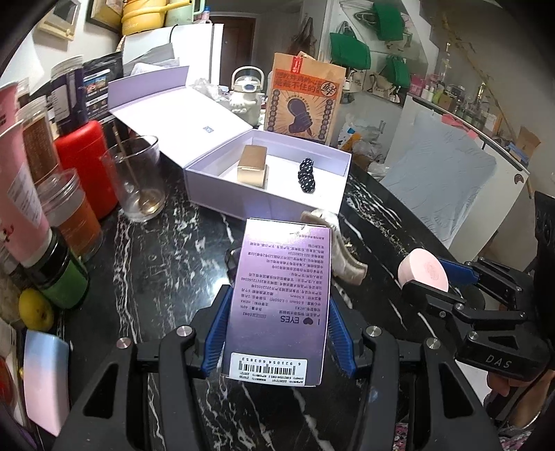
<question>The brown paper bag at x=305, y=90 or the purple carton at x=278, y=315, which one's closer?</question>
<answer>The purple carton is closer.</answer>
<question>depth from camera for the white gift box at x=203, y=136
No need to be exact.</question>
<answer>Roughly 330 mm.</answer>
<question>The purple carton at x=278, y=315: how wide? No need to be exact.</question>
<answer>49 mm</answer>
